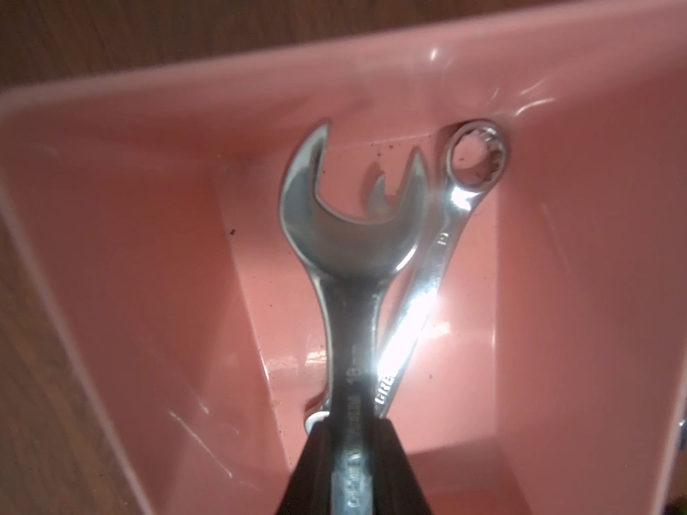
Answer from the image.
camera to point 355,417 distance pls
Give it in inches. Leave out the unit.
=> 2.7
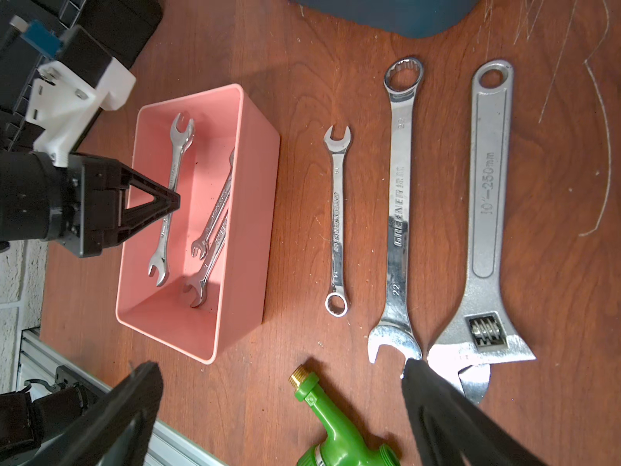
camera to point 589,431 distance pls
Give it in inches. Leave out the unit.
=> 7.5
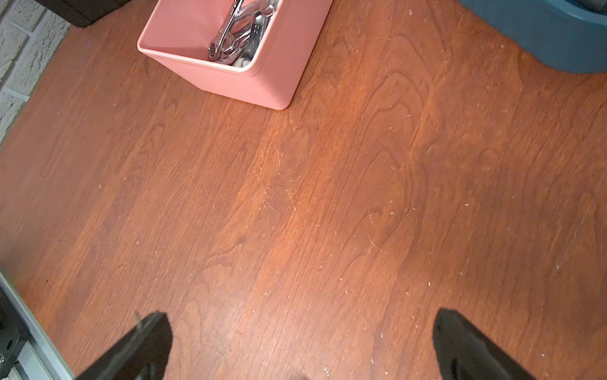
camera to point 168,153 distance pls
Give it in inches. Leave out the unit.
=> 13.8
